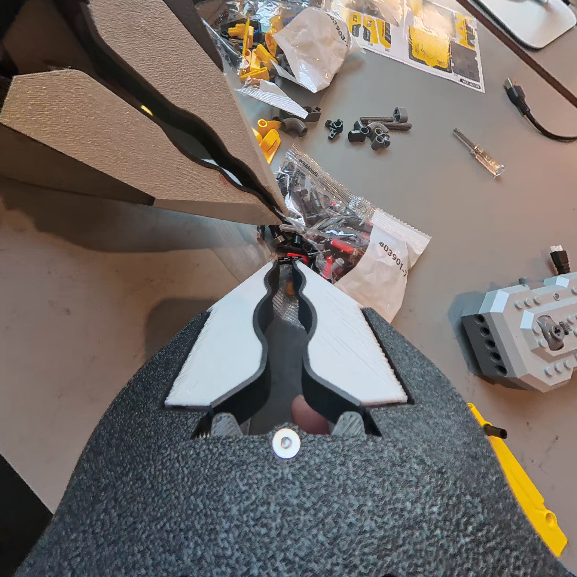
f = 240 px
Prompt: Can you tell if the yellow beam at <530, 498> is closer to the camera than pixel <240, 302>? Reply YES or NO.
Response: NO

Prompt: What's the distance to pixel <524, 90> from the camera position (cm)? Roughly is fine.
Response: 28 cm

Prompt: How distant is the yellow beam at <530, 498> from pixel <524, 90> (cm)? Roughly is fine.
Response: 40 cm

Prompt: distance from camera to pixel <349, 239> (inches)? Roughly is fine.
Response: 6 in

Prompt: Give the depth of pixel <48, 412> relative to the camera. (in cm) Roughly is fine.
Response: 12 cm

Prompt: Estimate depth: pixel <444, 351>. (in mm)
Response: 170 mm

